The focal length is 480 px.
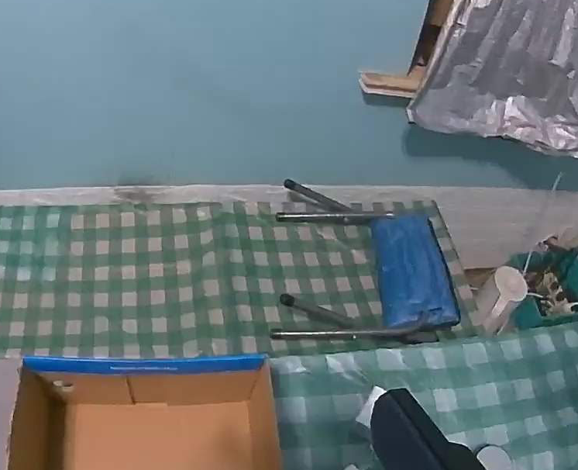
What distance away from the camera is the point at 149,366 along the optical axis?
15.55 inches

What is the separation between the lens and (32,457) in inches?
14.24

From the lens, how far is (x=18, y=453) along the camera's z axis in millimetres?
328

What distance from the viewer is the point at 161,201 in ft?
3.630

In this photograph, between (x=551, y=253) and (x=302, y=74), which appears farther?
(x=551, y=253)

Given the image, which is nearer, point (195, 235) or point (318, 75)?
point (318, 75)

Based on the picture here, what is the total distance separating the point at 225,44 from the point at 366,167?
475 millimetres

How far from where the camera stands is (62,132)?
0.903m

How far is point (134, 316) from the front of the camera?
915 millimetres

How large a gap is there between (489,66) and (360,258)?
1.747 feet

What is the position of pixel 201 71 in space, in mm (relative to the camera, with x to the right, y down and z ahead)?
(-157, -315, 869)

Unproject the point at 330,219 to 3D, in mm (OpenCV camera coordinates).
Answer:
(101, -38, 1152)

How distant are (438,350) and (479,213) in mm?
888

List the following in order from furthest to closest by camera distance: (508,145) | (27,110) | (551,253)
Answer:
(551,253), (508,145), (27,110)

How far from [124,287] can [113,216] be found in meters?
0.192

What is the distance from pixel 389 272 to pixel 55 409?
75.1cm

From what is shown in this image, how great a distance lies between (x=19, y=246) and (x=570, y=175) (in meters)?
1.566

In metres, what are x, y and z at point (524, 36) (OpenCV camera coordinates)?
(0.521, -0.407, 0.858)

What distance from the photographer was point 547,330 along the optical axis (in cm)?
64.4

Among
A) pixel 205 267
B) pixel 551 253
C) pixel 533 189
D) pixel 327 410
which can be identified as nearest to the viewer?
pixel 327 410

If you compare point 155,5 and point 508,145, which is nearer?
point 155,5

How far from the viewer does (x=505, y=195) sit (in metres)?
1.320

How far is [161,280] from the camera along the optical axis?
0.983 metres
